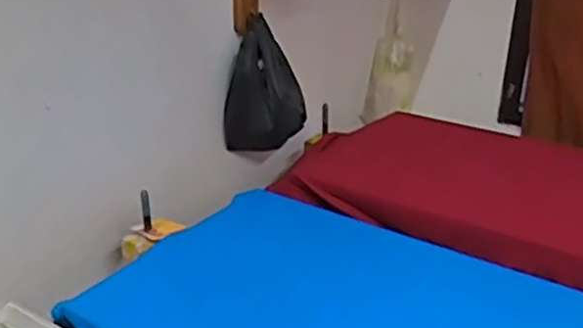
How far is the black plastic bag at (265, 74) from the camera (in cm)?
126.6
